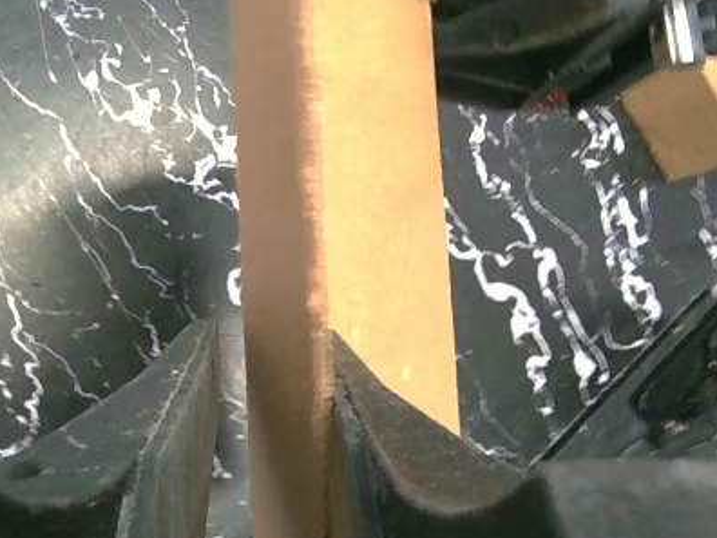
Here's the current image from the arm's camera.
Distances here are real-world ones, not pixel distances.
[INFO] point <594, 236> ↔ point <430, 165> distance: 34.6 centimetres
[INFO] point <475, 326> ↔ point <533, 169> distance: 12.0 centimetres
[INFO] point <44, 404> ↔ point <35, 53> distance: 17.8 centimetres
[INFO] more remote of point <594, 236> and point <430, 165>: point <594, 236>
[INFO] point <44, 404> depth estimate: 33.3 centimetres
